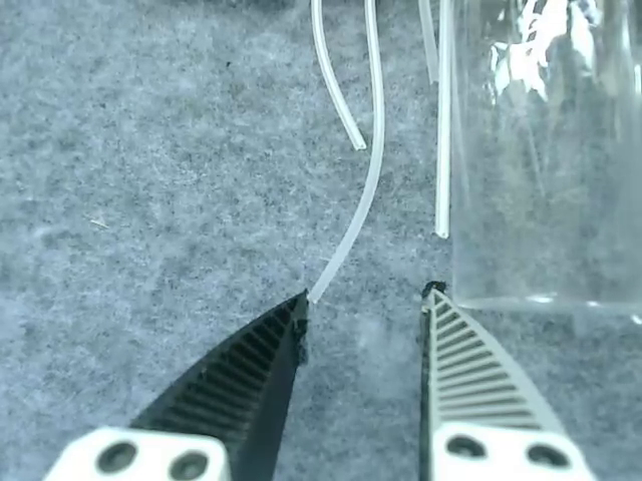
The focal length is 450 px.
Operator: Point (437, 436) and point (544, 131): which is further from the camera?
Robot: point (544, 131)
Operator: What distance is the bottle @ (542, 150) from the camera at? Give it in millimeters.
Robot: 131 mm
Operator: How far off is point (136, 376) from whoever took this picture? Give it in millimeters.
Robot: 138 mm
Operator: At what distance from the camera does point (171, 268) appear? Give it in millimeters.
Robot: 139 mm
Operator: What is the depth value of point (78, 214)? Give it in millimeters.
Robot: 143 mm
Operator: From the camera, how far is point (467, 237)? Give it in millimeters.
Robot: 132 mm
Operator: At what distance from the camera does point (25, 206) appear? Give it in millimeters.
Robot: 145 mm
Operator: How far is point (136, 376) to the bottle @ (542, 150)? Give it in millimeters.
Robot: 137 mm
